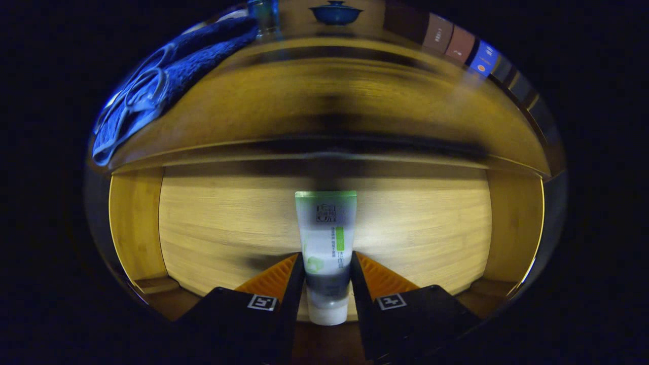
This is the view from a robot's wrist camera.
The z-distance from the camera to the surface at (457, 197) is 15.6cm.
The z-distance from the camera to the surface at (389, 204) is 15.5cm.
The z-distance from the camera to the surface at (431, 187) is 15.7cm.
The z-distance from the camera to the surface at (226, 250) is 14.7cm.
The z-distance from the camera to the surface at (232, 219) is 15.1cm.
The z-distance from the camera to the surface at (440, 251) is 14.9cm.
